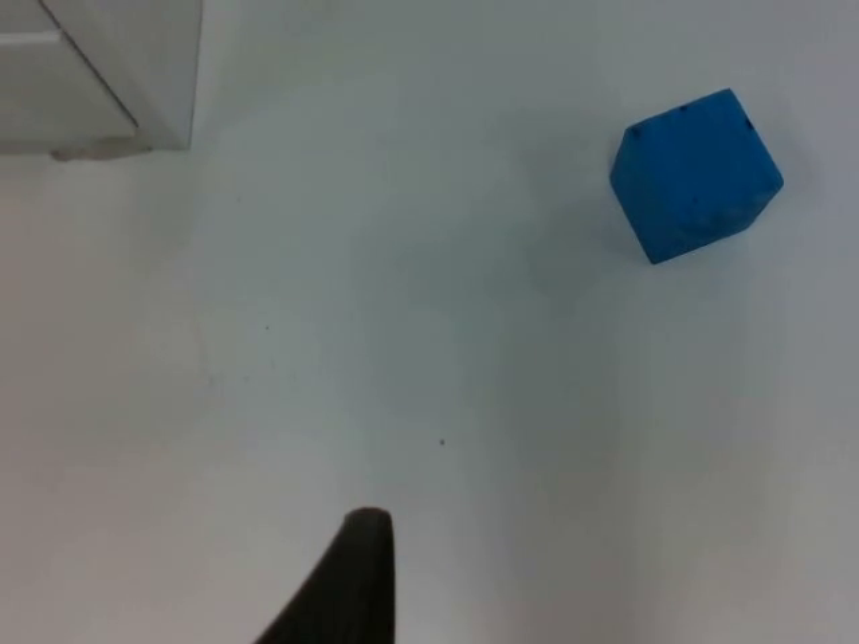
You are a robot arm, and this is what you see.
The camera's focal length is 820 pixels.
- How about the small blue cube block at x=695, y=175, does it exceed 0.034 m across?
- yes
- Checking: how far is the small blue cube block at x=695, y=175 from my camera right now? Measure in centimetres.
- I'd say 34.5 cm.
